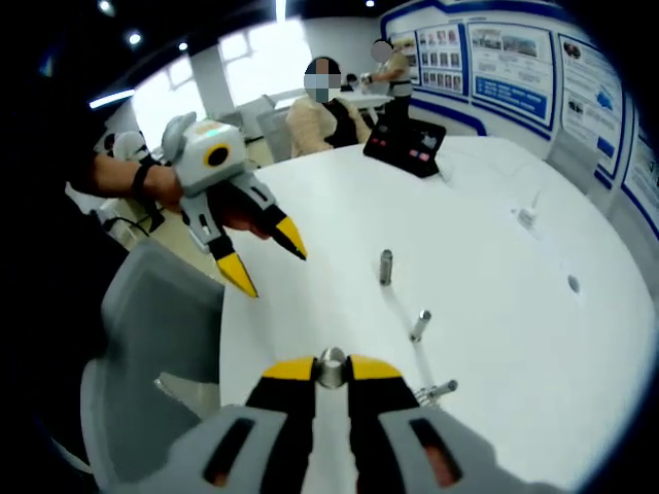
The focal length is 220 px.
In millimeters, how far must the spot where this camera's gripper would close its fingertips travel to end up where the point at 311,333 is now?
136

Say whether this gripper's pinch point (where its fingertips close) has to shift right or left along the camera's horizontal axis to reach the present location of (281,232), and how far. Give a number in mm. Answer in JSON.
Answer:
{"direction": "left", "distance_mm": 56}

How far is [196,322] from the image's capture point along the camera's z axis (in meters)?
0.277

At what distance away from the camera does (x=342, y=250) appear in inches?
13.45

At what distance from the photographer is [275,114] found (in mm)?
933

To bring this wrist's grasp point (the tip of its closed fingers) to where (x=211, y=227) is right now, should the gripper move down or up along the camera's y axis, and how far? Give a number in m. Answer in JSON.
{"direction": "up", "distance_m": 0.088}

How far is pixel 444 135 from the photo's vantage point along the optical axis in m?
0.408

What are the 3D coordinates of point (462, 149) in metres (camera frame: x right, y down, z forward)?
(0.445, -0.361, 0.579)

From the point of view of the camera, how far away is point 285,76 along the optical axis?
292.3 cm

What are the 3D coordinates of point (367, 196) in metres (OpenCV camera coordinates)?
(0.072, -0.124, 0.439)

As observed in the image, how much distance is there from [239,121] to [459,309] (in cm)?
455.9

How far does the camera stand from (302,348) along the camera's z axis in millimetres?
241

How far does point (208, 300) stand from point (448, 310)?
1.156 ft

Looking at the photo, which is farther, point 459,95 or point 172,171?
point 459,95

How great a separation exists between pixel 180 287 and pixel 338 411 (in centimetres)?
27.7

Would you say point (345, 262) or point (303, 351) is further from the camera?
point (345, 262)

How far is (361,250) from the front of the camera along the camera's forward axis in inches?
13.21

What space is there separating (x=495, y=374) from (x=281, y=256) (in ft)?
1.177

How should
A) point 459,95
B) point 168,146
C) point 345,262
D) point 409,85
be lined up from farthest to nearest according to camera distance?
1. point 459,95
2. point 409,85
3. point 345,262
4. point 168,146

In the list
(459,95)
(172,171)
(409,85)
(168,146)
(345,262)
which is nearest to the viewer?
(168,146)

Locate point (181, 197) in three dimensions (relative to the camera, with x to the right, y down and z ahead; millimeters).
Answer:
(-175, -67, 200)

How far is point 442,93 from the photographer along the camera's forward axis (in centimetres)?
210.8

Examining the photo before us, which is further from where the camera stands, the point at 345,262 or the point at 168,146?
the point at 345,262

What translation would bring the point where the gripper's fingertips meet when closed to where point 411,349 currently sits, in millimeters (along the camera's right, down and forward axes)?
(86, 46, 95)

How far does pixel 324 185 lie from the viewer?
49.6cm

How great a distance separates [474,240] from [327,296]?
0.263 metres

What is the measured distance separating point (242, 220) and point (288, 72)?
4303 mm
